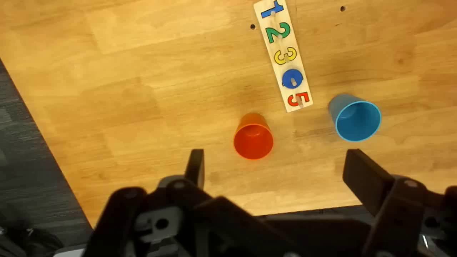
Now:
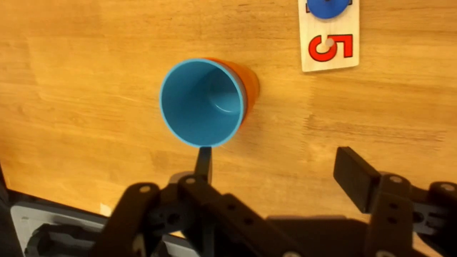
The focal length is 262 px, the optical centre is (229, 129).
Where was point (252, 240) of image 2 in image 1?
on the gripper
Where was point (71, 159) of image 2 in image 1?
hidden
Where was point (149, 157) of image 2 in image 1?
[206, 178]
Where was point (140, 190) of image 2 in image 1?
on the gripper
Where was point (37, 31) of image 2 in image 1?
[109, 124]
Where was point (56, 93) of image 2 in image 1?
[130, 158]
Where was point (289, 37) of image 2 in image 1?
[276, 96]
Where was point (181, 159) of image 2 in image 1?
[227, 173]
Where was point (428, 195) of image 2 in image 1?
on the gripper
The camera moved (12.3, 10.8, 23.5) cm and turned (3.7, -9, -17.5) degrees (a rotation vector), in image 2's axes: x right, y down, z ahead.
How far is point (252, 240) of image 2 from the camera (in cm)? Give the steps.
In image 1: it moves with the camera, so can't triangulate
Depth by eye ≈ 7.4 cm
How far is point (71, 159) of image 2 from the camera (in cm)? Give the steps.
In image 1: hidden, so can't triangulate
Depth by eye ≈ 45.2 cm
